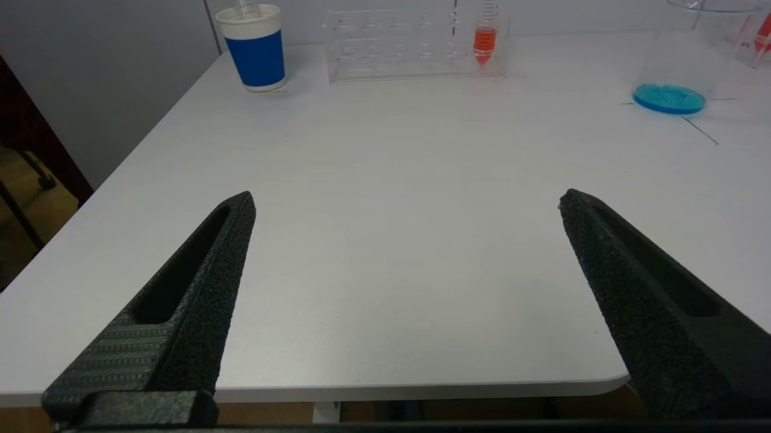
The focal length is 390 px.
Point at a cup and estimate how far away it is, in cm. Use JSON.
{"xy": [253, 33], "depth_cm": 47.0}
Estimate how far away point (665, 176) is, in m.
0.343
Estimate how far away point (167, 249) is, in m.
0.308
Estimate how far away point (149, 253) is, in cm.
30.7
